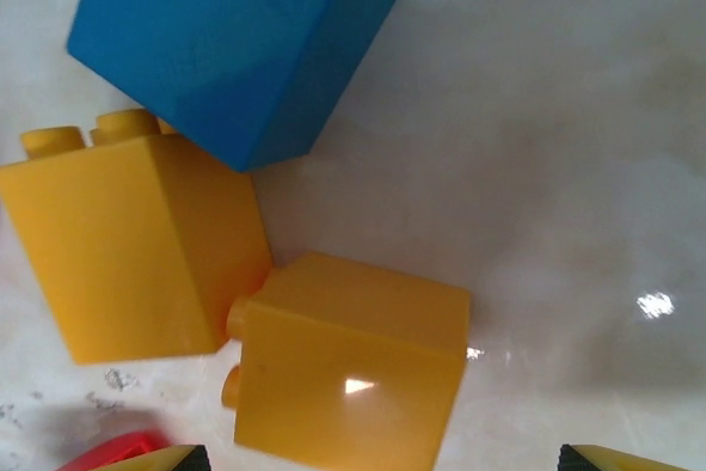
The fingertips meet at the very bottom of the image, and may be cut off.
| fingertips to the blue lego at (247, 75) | 2.9 in |
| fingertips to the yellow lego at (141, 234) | 2.5 in |
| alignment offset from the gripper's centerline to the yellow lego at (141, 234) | left by 1.6 in, then up by 1.9 in |
